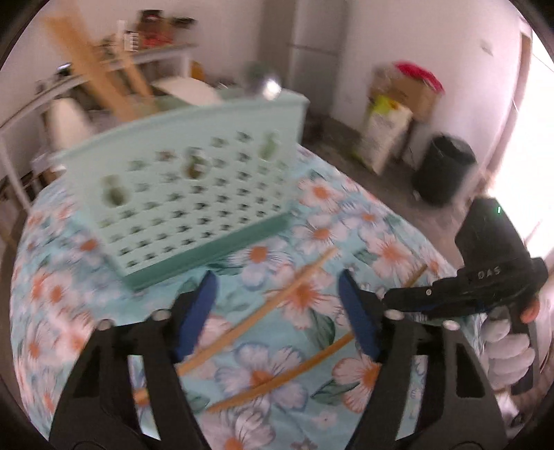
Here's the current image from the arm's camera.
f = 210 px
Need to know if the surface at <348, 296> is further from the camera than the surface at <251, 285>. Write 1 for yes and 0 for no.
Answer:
0
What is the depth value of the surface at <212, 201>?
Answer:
6.4 in.
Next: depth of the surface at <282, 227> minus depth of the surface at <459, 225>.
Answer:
Around -35.1 in, I think.
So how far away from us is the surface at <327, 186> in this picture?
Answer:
Looks like 11.6 in.
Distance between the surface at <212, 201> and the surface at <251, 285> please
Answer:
Estimated: 3.1 in.
